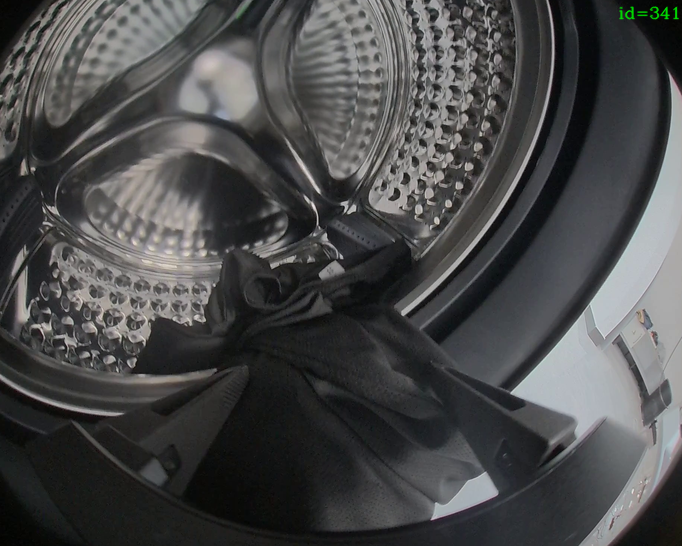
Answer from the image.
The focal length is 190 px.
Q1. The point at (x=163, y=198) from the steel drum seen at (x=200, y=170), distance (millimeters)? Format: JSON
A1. {"value_mm": 56}

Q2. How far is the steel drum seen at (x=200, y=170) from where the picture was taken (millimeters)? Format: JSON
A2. {"value_mm": 169}

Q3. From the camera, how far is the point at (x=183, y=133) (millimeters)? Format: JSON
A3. {"value_mm": 131}

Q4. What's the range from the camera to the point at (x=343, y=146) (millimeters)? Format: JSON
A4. {"value_mm": 256}

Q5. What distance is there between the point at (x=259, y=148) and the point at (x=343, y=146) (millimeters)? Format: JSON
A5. {"value_mm": 130}

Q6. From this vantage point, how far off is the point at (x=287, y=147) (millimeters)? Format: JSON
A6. {"value_mm": 199}

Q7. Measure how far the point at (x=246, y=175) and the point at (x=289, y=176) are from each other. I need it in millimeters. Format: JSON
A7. {"value_mm": 54}

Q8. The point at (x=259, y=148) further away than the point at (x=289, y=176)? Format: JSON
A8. {"value": false}

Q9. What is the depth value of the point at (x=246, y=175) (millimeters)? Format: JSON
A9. {"value_mm": 200}

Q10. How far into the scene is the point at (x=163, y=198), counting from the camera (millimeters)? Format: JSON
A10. {"value_mm": 163}

